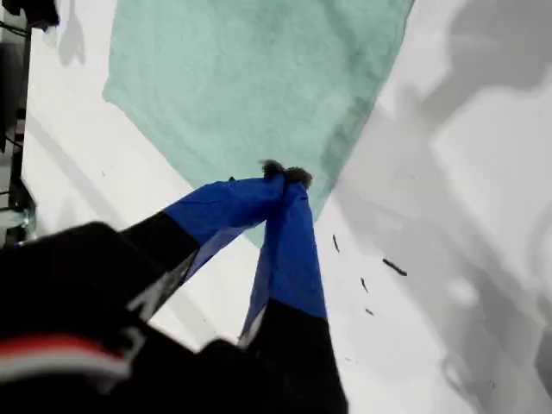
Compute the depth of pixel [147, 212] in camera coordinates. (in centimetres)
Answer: Its depth is about 41 centimetres.
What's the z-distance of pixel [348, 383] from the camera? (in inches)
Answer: Close to 11 inches.
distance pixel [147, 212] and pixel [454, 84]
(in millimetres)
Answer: 295 millimetres or so.
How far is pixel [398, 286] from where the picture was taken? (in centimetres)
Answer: Maybe 25 centimetres.
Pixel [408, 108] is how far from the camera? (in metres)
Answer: About 0.23 metres.
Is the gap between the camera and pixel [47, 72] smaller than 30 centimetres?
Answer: No.
